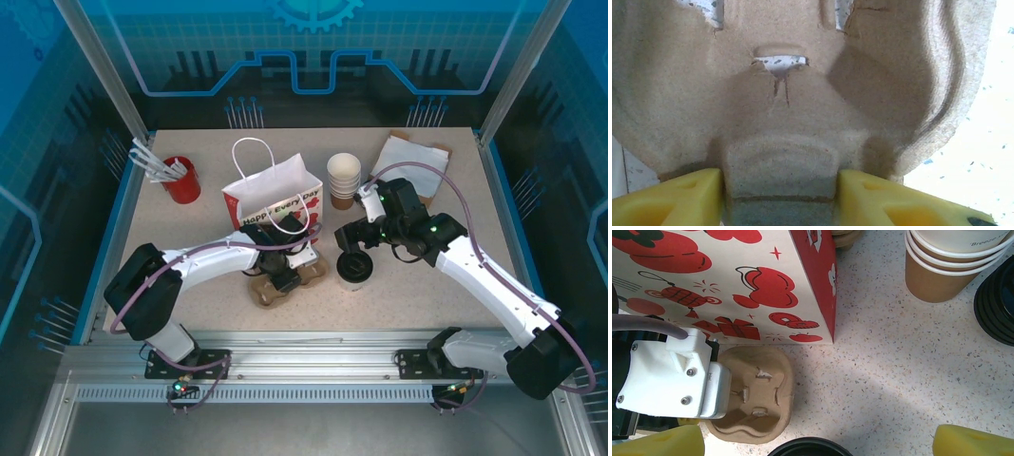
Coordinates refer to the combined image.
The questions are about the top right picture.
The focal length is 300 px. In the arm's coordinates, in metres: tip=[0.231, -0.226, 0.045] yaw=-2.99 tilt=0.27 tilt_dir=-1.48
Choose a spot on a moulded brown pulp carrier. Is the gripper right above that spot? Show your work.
Moulded brown pulp carrier: pixel (775, 4)
Going straight down, the gripper lands at: (779, 184)
Offset right in the image ≈ -0.002 m
Offset up in the image ≈ 0.055 m
Image right, in the arm's axes = (cos(yaw), sin(yaw)) = (cos(-2.99), sin(-2.99)) = (-0.989, -0.151)
Image up, in the arm's axes = (-sin(yaw), cos(yaw)) = (0.151, -0.989)
Move = offset right × image right + offset up × image up = -0.002 × (-0.989, -0.151) + 0.055 × (0.151, -0.989) = (0.010, -0.054) m
New position = tip + move = (0.231, -0.226) + (0.010, -0.054) = (0.241, -0.280) m
Distance to move = √(0.010² + (-0.054)²) = 0.055 m
Lined up (within 0.02 m)? 0.055 ≥ 0.02, so no
